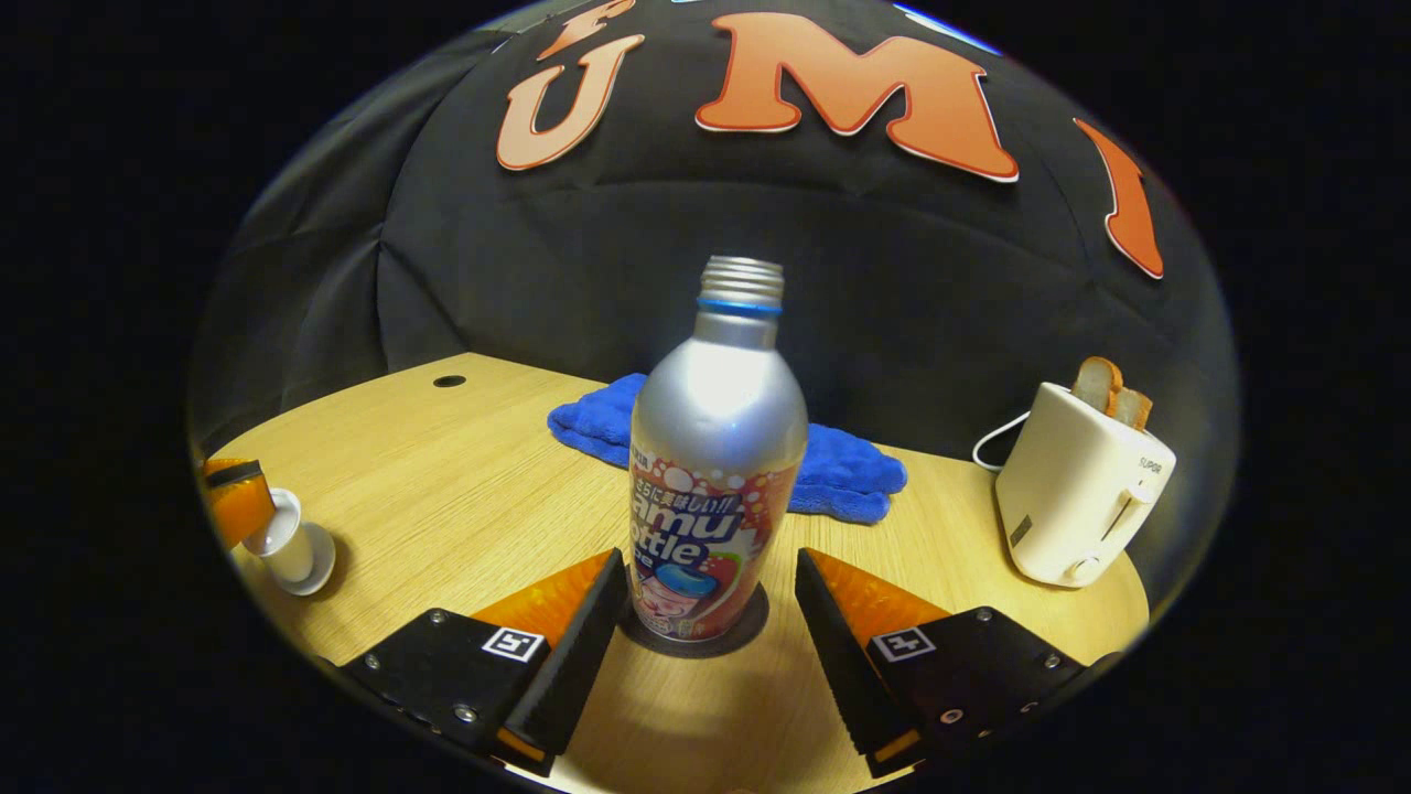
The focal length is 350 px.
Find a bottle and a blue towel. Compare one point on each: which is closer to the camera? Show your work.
Bottle: pixel (718, 411), depth ~ 8.8 cm
Blue towel: pixel (850, 475), depth ~ 26.7 cm
Comparison: 8.8 < 26.7
Closer to the camera: bottle
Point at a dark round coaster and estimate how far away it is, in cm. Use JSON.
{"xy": [732, 641], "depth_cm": 13.8}
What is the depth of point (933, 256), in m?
0.281
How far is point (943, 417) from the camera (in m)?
0.364
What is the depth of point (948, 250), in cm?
27.1
